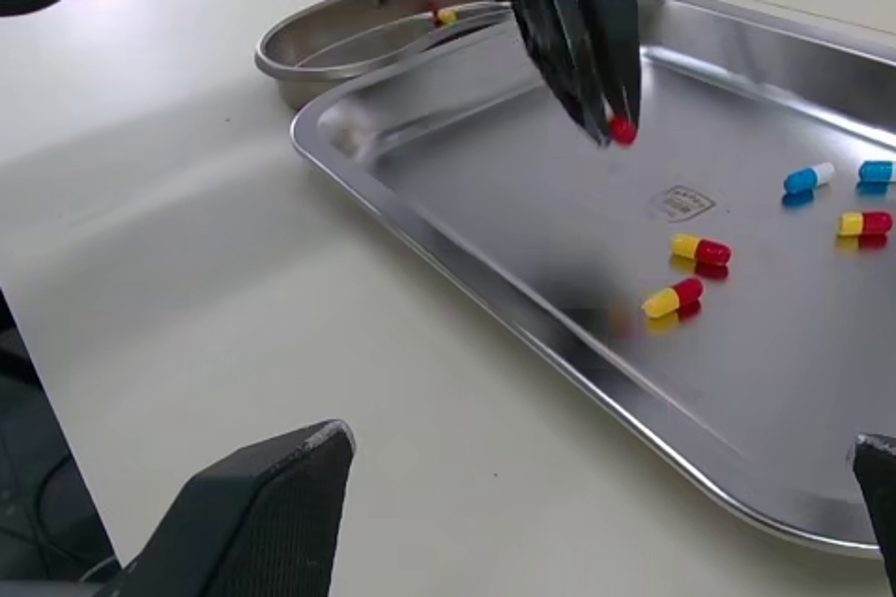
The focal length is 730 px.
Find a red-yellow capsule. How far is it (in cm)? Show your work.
Location: (683, 294)
Opposite edges: (646, 312), (702, 284)
Apparent size = sqrt((702 - 646)^2 + (312 - 284)^2) = 63 px
True size ≈ 2.0 cm
Distance from the camera = focal length * true size / apparent size = 730 * 2.0 / 63 = 23.2 cm
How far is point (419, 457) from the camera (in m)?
0.201
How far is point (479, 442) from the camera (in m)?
0.202
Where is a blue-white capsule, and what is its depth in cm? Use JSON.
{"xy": [816, 174], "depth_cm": 26.2}
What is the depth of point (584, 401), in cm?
20.7
